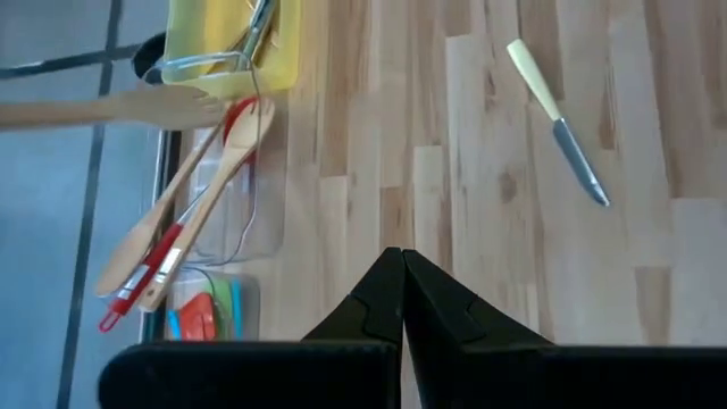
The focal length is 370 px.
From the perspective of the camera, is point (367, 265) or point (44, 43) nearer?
point (367, 265)

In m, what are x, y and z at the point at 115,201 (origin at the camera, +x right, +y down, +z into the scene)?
(-1.186, -0.029, 1.723)

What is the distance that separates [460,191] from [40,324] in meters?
2.18

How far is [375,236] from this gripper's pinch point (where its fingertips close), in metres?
0.35

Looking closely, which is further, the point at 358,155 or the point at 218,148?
the point at 218,148

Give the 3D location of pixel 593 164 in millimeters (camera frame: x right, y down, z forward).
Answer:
(252, -48, 404)

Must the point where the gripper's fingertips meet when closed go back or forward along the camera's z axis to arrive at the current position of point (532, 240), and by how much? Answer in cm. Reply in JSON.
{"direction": "forward", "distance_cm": 30.1}

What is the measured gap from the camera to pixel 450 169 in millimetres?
449

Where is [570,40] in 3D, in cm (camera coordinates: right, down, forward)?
(24.2, -19.8, 43.1)

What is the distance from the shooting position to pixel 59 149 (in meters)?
1.88

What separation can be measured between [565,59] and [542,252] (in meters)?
0.23

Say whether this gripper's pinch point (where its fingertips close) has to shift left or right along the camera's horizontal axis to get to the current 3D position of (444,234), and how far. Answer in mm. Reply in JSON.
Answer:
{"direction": "right", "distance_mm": 83}

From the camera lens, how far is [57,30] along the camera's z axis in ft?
6.53

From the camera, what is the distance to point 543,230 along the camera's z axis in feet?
1.34

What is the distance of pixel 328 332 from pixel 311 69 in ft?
1.70

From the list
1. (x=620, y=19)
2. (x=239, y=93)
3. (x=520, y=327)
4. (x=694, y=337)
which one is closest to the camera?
(x=520, y=327)

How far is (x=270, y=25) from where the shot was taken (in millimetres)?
546

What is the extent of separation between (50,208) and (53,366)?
759 millimetres

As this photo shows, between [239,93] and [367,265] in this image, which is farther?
[239,93]

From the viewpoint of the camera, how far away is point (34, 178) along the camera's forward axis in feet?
6.23

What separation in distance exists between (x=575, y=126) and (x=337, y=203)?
0.972 feet

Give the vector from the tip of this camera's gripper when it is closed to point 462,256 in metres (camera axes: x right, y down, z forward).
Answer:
(0.103, 0.037, 0.320)

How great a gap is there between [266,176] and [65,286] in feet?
5.94

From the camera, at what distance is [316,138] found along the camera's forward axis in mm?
507

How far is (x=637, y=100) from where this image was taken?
1.316 feet

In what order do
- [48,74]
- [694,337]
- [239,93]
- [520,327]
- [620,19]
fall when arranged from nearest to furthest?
[520,327], [694,337], [620,19], [239,93], [48,74]

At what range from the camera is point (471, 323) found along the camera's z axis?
6.4 cm
